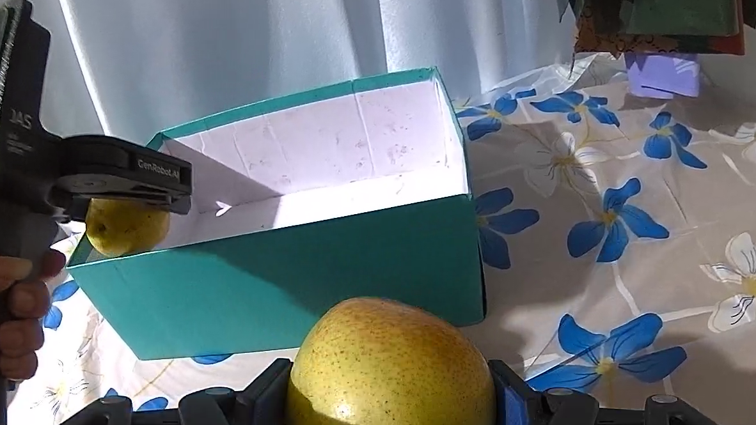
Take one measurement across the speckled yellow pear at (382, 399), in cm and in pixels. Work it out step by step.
Real size ≈ 5.0 cm
Edges: (287, 396), (494, 404)
Apparent size = √((494 − 287)² + (404 − 396)²) = 207 px
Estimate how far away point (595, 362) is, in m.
0.28
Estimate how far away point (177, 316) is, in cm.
31.5
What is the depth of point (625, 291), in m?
0.31
